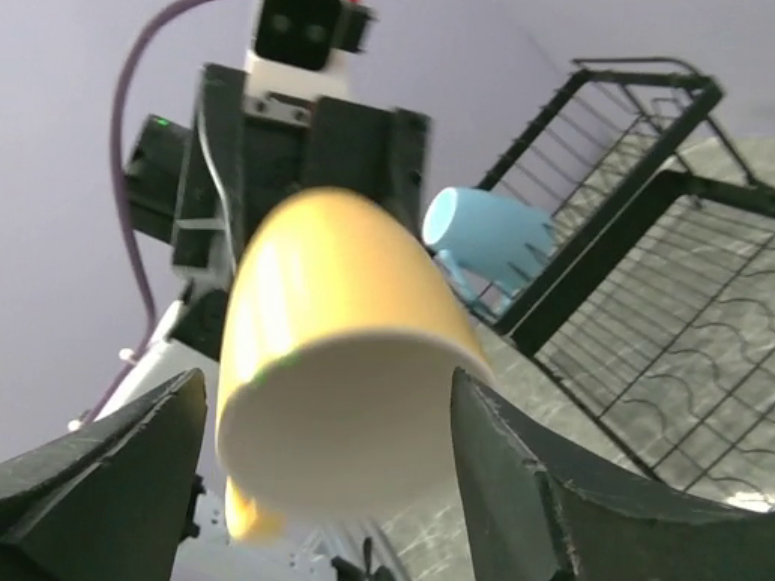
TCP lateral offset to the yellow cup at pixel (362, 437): 10 millimetres to the right
